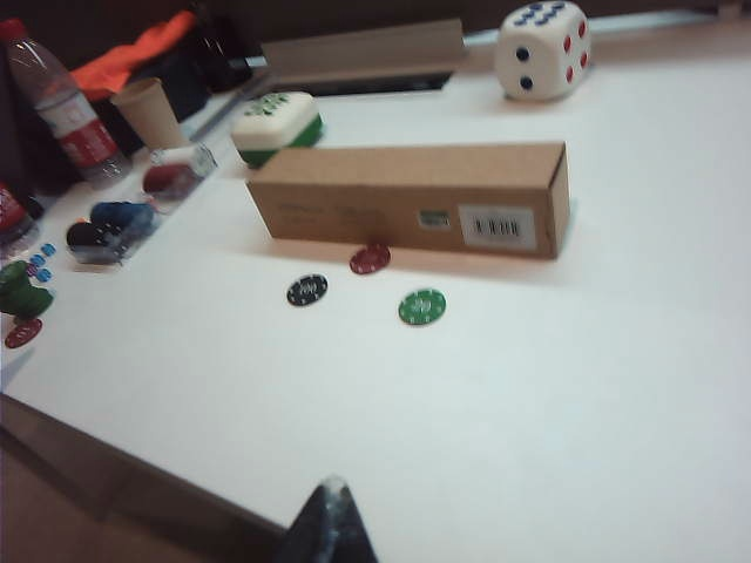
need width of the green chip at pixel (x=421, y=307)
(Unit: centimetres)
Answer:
3.9 centimetres
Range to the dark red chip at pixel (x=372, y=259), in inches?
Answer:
19.1 inches
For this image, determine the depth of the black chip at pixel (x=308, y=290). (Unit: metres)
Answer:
0.480 metres
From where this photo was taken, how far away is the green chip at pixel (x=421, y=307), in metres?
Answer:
0.424 metres
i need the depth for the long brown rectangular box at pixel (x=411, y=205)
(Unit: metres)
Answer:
0.449 metres
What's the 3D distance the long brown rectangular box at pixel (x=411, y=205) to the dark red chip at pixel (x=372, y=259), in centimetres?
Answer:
6.7 centimetres
